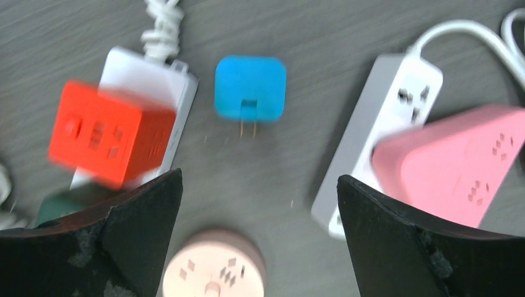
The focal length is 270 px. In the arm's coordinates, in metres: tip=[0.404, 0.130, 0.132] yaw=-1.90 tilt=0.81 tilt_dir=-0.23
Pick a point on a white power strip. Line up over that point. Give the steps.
White power strip: pixel (161, 81)
Where the gripper would land: (272, 157)
Offset right in the picture ≈ -0.096 m
Offset up in the picture ≈ 0.069 m
Picture right, in the arm's axes = (cos(yaw), sin(yaw)) = (cos(-1.90), sin(-1.90)) = (-0.323, -0.946)
Picture up, in the arm's axes = (-sin(yaw), cos(yaw)) = (0.946, -0.323)
Move = offset right * picture right + offset up * picture up = -0.096 * (-0.323, -0.946) + 0.069 * (0.946, -0.323) = (0.096, 0.069) m
New position = tip + move = (0.404, 0.130) + (0.096, 0.069) = (0.500, 0.199) m
Length of the move = sqrt(0.096^2 + 0.069^2) = 0.118 m
Already lined up (within 0.02 m)? 0.118 >= 0.02, so no
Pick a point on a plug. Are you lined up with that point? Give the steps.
Plug: pixel (250, 77)
Where the gripper would land: (272, 157)
Offset right in the picture ≈ -0.020 m
Offset up in the picture ≈ 0.076 m
Picture right, in the arm's axes = (cos(yaw), sin(yaw)) = (cos(-1.90), sin(-1.90)) = (-0.323, -0.946)
Picture up, in the arm's axes = (-sin(yaw), cos(yaw)) = (0.946, -0.323)
Move = offset right * picture right + offset up * picture up = -0.020 * (-0.323, -0.946) + 0.076 * (0.946, -0.323) = (0.078, -0.006) m
New position = tip + move = (0.404, 0.130) + (0.078, -0.006) = (0.482, 0.124) m
Length of the move = sqrt(0.078^2 + (-0.006)^2) = 0.078 m
Lined up (within 0.02 m)? 0.078 >= 0.02, so no
